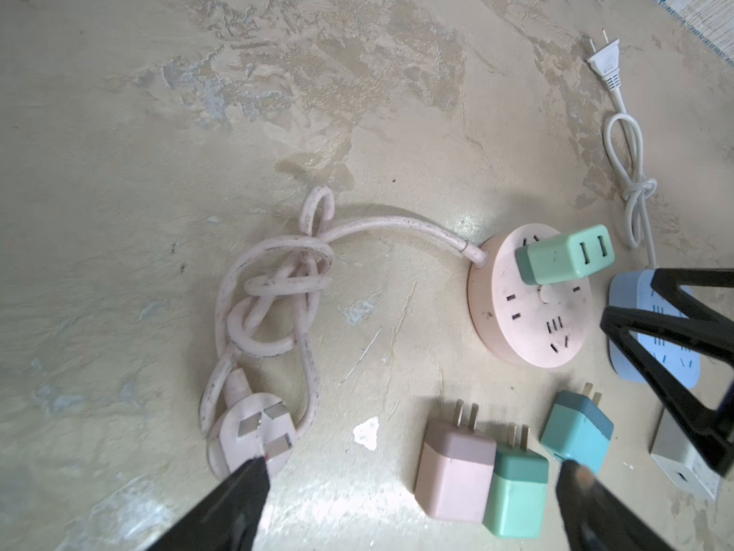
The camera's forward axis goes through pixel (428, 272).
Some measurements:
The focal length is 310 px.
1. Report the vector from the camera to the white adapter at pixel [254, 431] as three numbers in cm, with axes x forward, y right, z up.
(14.0, -7.2, -7.0)
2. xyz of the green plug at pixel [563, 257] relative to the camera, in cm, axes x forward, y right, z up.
(18.5, 9.0, 0.5)
